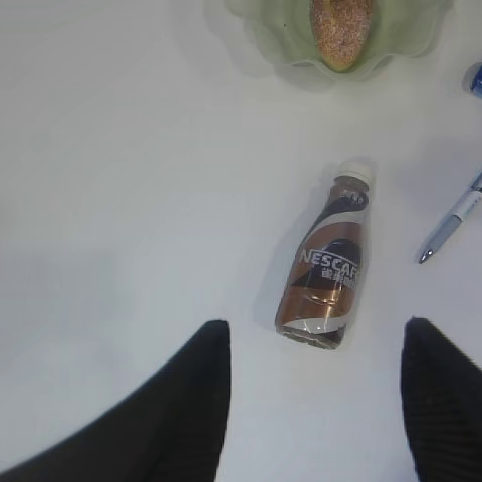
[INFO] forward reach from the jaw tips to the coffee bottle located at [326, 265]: 0.256 m
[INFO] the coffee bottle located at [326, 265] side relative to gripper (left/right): right
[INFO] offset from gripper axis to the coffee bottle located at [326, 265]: right: 0.012 m / down: 0.100 m
